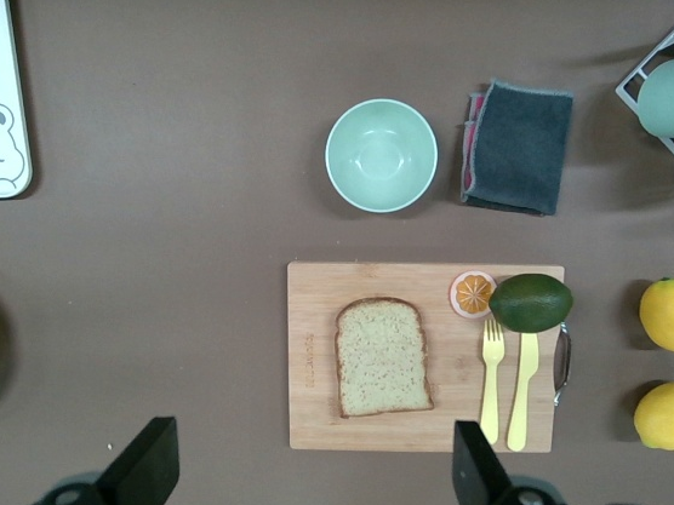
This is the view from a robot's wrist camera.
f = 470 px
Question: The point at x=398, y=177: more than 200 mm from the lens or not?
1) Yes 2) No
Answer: 1) Yes

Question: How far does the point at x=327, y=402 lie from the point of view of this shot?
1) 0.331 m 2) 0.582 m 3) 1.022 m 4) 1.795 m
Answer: 2) 0.582 m

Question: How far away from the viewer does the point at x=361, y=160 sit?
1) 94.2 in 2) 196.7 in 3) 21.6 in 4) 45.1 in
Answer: 3) 21.6 in

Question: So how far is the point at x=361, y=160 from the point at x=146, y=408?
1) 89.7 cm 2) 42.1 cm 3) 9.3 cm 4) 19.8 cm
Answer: 2) 42.1 cm

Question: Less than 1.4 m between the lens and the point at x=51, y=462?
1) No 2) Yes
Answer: 2) Yes

